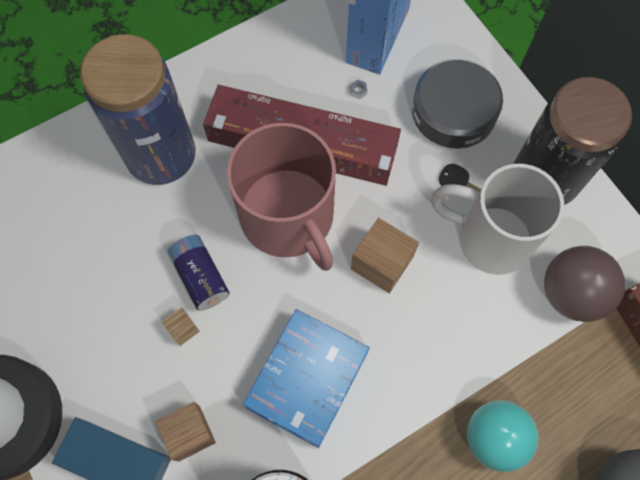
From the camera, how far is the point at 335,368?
0.61m

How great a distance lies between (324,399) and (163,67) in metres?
0.30

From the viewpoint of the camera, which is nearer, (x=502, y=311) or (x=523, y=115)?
(x=502, y=311)

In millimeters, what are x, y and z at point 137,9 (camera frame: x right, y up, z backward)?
(-480, 606, -1889)

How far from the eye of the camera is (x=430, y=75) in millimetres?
695

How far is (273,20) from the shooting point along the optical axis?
2.489ft

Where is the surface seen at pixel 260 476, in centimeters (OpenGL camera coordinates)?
(-4.4, -17.3, -52.6)

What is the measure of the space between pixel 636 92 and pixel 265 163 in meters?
0.63

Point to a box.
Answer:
[306, 378]

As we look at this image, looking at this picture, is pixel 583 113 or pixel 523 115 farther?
pixel 523 115

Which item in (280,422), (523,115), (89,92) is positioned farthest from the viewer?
(523,115)

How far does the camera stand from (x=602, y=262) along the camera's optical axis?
1.967ft

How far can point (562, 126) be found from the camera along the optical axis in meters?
0.57

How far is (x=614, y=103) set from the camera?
1.890ft

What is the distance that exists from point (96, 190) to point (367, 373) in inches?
12.27

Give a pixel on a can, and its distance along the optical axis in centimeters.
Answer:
(457, 103), 68.5 centimeters

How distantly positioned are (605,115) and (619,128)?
1.5cm

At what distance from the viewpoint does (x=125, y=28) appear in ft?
6.13

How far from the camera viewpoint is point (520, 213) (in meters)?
0.67
